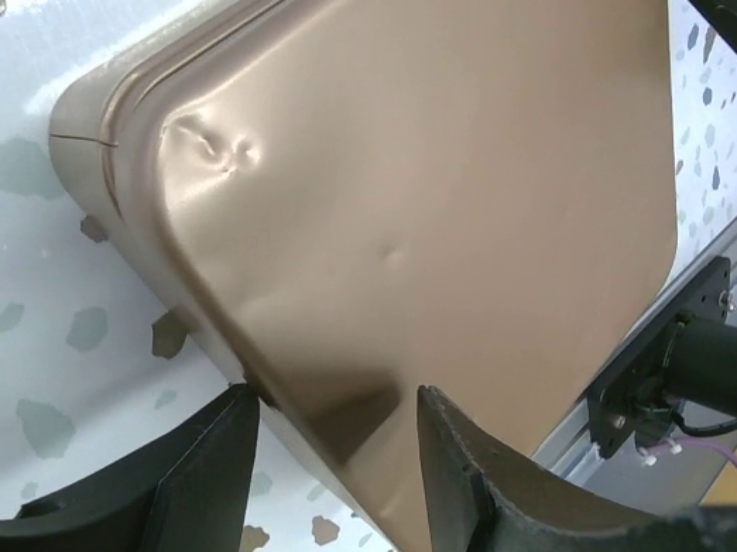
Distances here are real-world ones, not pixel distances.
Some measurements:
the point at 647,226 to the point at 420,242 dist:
12.4 centimeters
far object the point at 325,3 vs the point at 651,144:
The point at 651,144
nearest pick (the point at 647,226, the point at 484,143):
The point at 484,143
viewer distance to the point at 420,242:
14.6 centimeters
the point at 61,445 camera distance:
16.4 centimeters
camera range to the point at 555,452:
36.1 centimeters
